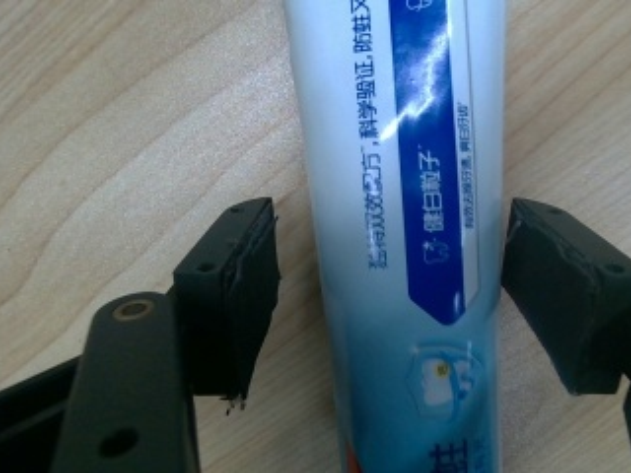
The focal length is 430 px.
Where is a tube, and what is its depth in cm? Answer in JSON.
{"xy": [395, 168], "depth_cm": 8.0}
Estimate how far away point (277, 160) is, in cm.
10.8
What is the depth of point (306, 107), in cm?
8.6
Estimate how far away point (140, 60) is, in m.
0.103
